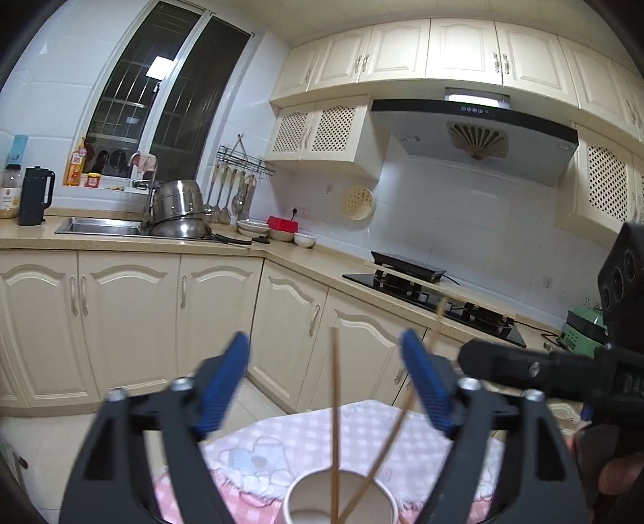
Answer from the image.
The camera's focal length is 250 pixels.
<question>Which is farther from the spot the photo was taken from, the spot at pixel (187, 144) or the spot at pixel (226, 219)? Format: JSON</question>
<answer>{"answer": "spot at pixel (226, 219)"}</answer>
<question>Which is farther from the spot the photo was taken from, the spot at pixel (184, 110) or the spot at pixel (302, 170)? Format: JSON</question>
<answer>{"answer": "spot at pixel (302, 170)"}</answer>
<question>Which is farther from the spot the photo was taken from, the spot at pixel (436, 176) or the spot at pixel (256, 237)? Format: JSON</question>
<answer>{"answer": "spot at pixel (256, 237)"}</answer>
<question>Quick sanity check: the spot at pixel (297, 65) more than 0.6m out from the camera? Format: JSON</question>
<answer>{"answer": true}</answer>
<question>Calculate the distance from the spot at pixel (256, 237) to the spot at pixel (302, 170). (Unit: meters) Format: JSON</question>
<answer>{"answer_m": 0.62}</answer>
